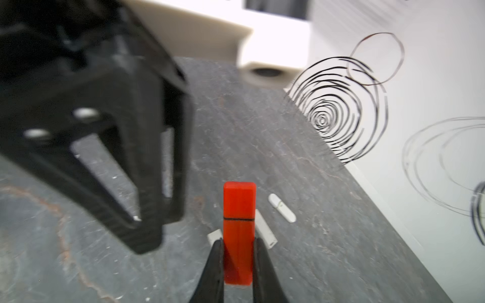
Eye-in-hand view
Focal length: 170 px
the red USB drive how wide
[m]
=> Approx. 0.016 metres
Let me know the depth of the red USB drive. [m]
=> Approx. 0.086 metres
